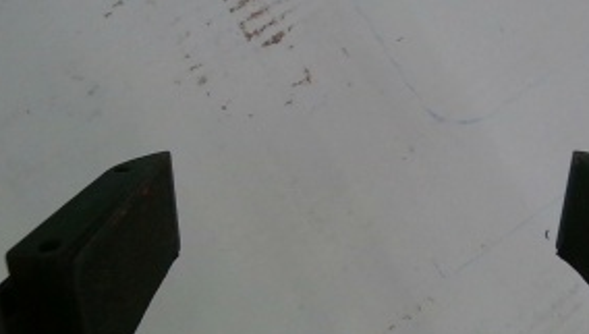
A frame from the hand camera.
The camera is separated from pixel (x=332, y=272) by 284 mm.
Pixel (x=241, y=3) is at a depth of 304 mm.
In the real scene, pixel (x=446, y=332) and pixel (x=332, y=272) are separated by 81 mm, point to point.
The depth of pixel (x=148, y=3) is 301 mm.
